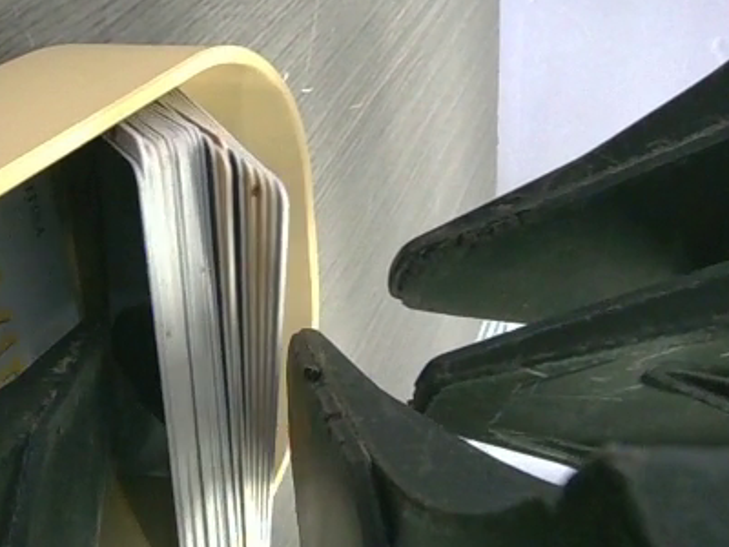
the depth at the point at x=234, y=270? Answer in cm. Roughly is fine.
about 13 cm
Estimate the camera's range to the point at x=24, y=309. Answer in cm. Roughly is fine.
about 14 cm
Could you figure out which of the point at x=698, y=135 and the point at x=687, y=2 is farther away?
the point at x=687, y=2
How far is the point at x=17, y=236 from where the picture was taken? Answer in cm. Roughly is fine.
about 13 cm
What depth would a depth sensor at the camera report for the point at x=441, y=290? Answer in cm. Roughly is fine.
about 16 cm
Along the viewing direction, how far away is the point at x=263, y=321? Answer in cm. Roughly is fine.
about 14 cm
